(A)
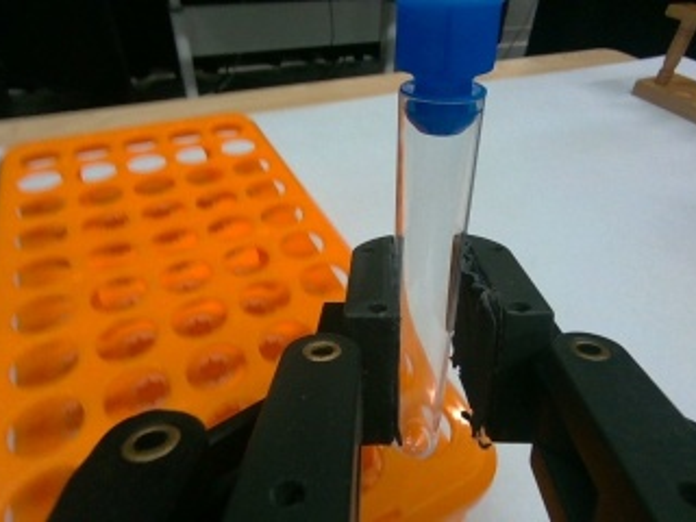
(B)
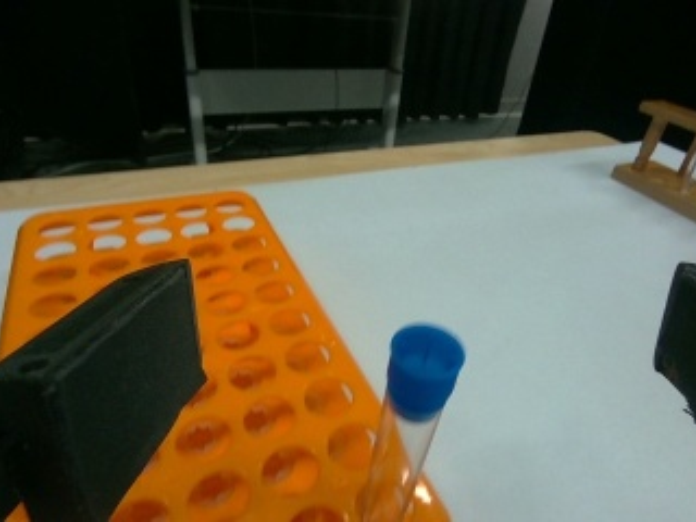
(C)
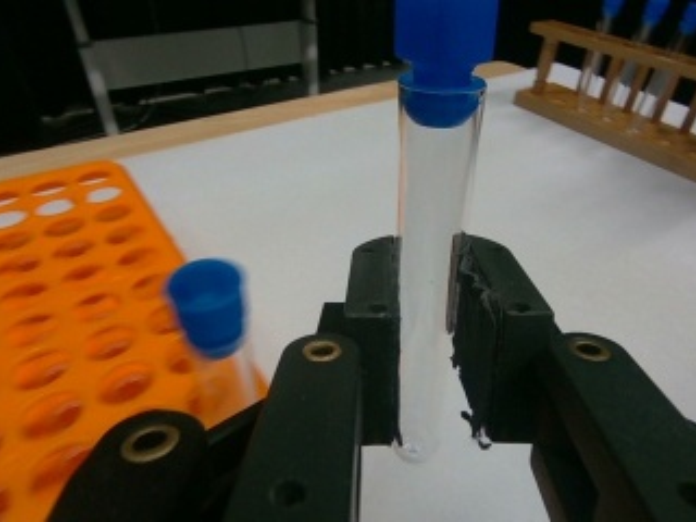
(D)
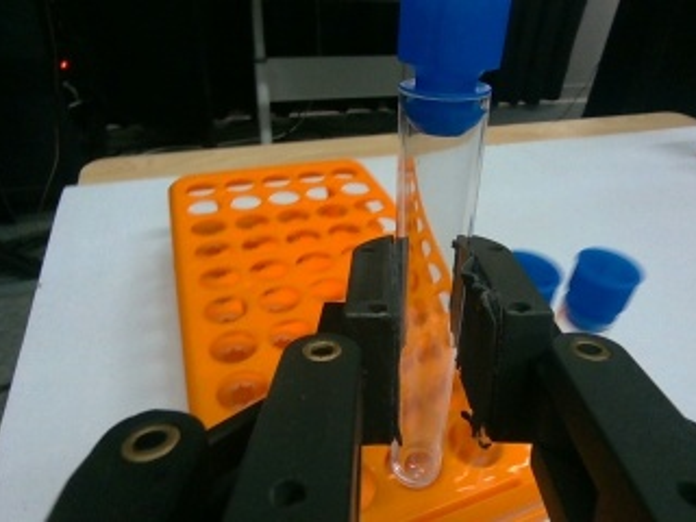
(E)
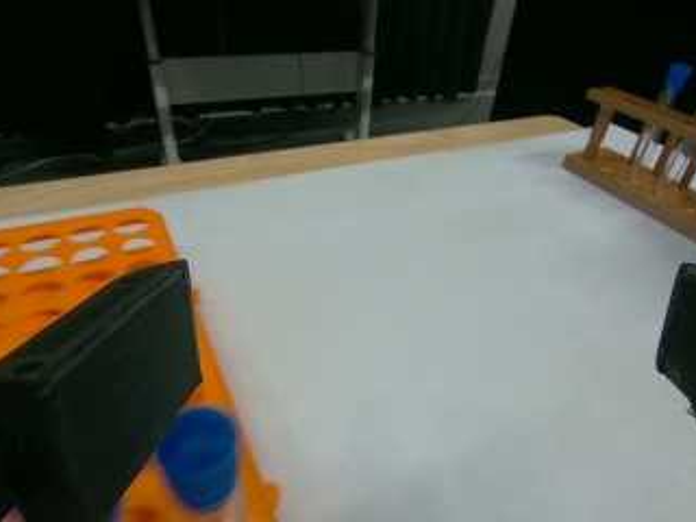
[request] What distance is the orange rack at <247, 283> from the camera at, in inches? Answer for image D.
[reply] 8.6 inches
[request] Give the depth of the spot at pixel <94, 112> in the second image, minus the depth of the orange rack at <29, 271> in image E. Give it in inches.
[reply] 53.0 inches
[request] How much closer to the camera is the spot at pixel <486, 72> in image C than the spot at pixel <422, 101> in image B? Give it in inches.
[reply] 69.7 inches
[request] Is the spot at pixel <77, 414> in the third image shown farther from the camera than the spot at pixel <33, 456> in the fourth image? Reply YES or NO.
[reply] NO
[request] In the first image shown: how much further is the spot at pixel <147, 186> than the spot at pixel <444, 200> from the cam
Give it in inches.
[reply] 6.1 inches
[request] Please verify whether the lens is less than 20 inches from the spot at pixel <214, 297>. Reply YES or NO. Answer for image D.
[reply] YES
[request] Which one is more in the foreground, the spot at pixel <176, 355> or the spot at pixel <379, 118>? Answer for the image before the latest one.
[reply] the spot at pixel <176, 355>
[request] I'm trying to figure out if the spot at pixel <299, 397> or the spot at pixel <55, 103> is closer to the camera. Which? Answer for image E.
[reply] the spot at pixel <299, 397>
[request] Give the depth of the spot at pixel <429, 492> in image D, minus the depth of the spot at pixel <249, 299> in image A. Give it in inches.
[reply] -1.2 inches
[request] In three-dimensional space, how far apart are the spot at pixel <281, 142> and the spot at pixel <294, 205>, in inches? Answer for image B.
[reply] 71.5 inches
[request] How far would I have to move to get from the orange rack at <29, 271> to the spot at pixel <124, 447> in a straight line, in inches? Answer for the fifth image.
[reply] 8.8 inches
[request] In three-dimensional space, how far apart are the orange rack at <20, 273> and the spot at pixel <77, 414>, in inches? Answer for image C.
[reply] 3.5 inches
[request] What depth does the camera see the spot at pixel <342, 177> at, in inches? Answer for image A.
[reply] 12.9 inches
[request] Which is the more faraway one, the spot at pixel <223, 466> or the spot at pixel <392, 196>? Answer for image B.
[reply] the spot at pixel <392, 196>
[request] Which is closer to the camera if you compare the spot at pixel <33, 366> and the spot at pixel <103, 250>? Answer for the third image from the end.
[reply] the spot at pixel <33, 366>
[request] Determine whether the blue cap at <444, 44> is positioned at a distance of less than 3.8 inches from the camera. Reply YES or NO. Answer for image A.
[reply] YES
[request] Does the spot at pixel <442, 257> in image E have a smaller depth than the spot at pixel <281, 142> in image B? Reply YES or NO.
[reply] YES
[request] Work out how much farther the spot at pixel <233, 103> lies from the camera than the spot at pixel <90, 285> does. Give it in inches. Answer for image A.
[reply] 11.2 inches
